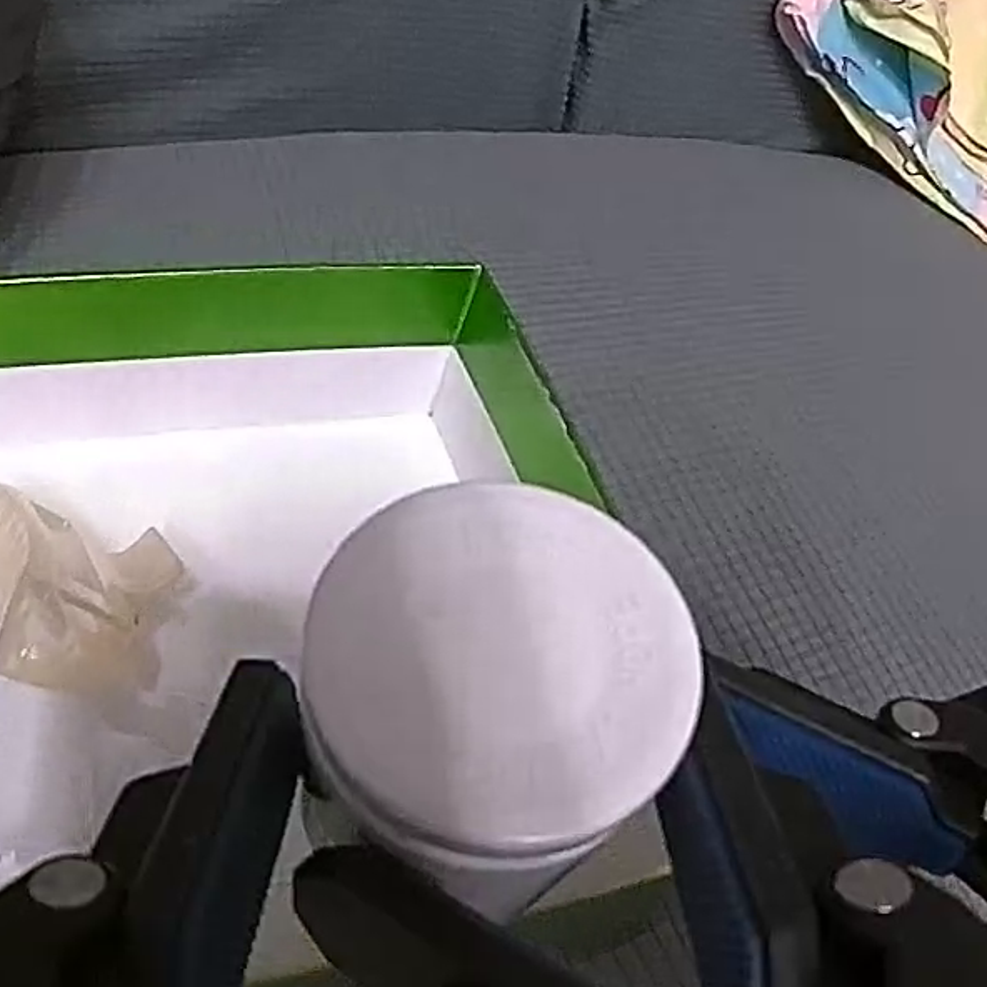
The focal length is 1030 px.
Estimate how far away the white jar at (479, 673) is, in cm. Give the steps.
True size: about 3.8 cm
Opposite edges: (322, 570), (658, 790)
Size in pixels = sqrt((658 - 322)^2 + (790 - 570)^2) = 402 px
Depth = focal length * true size / size in pixels = 1030 * 3.8 / 402 = 9.7 cm
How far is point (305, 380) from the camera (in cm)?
33.0
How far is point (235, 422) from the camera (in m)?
0.331
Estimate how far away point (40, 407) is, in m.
0.296
